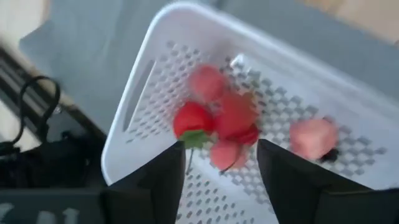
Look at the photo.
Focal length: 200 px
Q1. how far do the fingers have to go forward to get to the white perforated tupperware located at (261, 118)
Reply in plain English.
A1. Looking down the gripper's axis, the fingertips are behind the white perforated tupperware located at (261, 118) by 0.078 m.

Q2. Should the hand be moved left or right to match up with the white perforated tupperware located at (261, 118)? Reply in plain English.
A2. The white perforated tupperware located at (261, 118) is positioned to the gripper's right.

